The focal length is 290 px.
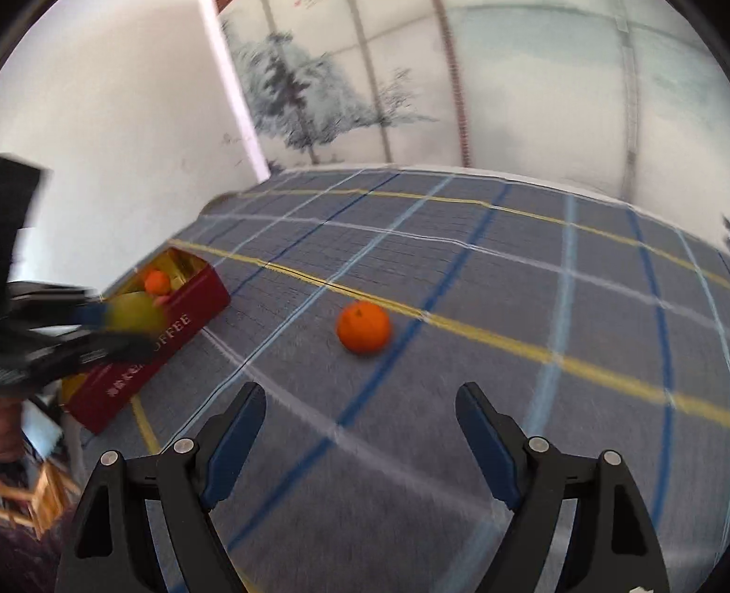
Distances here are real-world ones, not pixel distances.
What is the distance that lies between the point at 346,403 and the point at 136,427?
0.200 meters

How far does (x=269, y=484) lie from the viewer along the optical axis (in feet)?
0.449

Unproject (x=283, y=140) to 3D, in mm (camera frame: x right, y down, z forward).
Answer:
(-472, -927, 1481)

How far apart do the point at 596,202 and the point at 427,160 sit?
2.423 feet

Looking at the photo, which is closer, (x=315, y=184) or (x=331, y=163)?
(x=315, y=184)

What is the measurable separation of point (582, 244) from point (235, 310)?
38.1cm

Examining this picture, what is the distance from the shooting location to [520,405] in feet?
0.478

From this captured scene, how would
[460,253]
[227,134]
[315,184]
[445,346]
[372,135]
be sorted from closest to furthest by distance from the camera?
[445,346] < [460,253] < [315,184] < [372,135] < [227,134]

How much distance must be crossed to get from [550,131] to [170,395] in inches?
35.81

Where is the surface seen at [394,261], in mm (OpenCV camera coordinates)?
(29, -35, 286)

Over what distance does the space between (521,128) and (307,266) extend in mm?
707

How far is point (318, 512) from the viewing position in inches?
4.78

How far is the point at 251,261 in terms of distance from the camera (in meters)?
0.355

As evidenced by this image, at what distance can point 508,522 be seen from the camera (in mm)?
96

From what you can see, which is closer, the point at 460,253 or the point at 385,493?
the point at 385,493

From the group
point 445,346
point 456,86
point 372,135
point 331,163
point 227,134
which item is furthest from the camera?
point 227,134

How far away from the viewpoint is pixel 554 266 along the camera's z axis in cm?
23.2

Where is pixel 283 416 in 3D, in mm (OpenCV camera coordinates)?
(-54, 79, 174)

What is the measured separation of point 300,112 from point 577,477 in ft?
5.371

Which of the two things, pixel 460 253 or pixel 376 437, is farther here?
pixel 460 253

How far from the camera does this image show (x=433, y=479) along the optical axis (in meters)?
0.126

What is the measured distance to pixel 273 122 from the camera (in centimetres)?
142.5

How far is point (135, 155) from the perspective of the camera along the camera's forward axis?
1133mm
